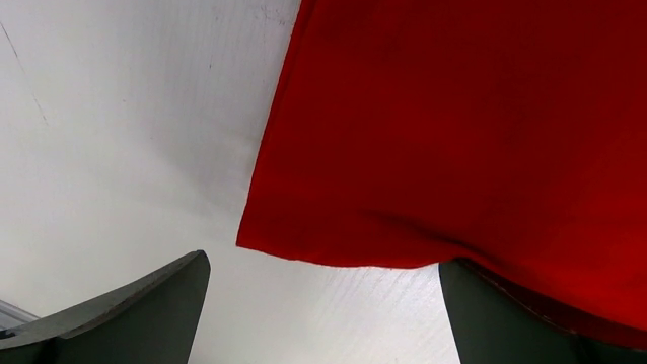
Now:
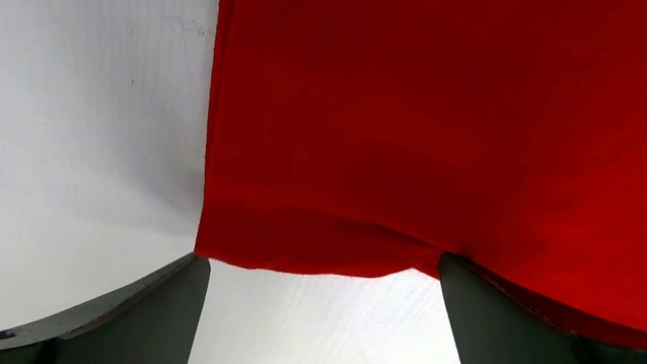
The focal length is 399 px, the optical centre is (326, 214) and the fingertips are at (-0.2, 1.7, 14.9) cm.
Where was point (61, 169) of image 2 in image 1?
[128, 147]
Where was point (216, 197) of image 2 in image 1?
[264, 184]
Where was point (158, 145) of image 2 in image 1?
[221, 128]
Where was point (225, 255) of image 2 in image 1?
[265, 244]
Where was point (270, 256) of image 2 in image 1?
[306, 246]
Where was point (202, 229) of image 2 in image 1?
[246, 217]
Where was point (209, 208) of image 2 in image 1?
[255, 195]
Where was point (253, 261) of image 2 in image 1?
[290, 251]
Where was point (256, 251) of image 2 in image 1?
[294, 242]
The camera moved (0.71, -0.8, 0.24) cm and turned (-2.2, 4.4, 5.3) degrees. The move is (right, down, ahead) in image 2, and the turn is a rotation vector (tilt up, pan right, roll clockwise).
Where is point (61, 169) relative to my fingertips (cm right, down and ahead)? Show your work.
In image 1: (128, 147)
Lens distortion: small
Corrected for the turn = (128, 147) rotated by (2.2, -4.4, -5.3) degrees = (80, 149)
Shift in y = 149 - 169 = -20 px
Pixels from centre = 149 - 214 = -65 px
Depth = (focal length * move down - pixels from centre * move ahead) / shift = (399 * (-0.8) - (-65) * 0.24) / (-20) = (-319.2 - (-15.6)) / (-20) = -303.6 / (-20) = 15.2 cm
Right of the camera = (x - centre x) * depth / focal length = (61 - 326) * 15.2 / 399 = -10.1 cm
Down from the camera = (y - centre y) * depth / focal length = (169 - 214) * 15.2 / 399 = -1.7 cm
From the fingertips = (right, down, depth) - fingertips = (-10.1, -1.7, 15.2) - (-0.2, 1.7, 14.9) = (-9.9, -3.4, 0.3) cm
Would closing now pinch that exact spot? no
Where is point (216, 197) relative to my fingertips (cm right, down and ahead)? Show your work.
In image 1: (264, 184)
Lens distortion: small
Corrected for the turn = (264, 184) rotated by (2.2, -4.4, -5.3) degrees = (229, 175)
Shift in y = 175 - 197 = -22 px
Pixels from centre = 175 - 214 = -39 px
Depth = (focal length * move down - pixels from centre * move ahead) / shift = (399 * (-0.8) - (-39) * 0.24) / (-22) = (-319.2 - (-9.36)) / (-22) = -309.84 / (-22) = 14.1 cm
Right of the camera = (x - centre x) * depth / focal length = (216 - 326) * 14.1 / 399 = -3.9 cm
Down from the camera = (y - centre y) * depth / focal length = (197 - 214) * 14.1 / 399 = -0.6 cm
From the fingertips = (right, down, depth) - fingertips = (-3.9, -0.6, 14.1) - (-0.2, 1.7, 14.9) = (-3.7, -2.3, -0.8) cm
Would closing now pinch that exact spot? no
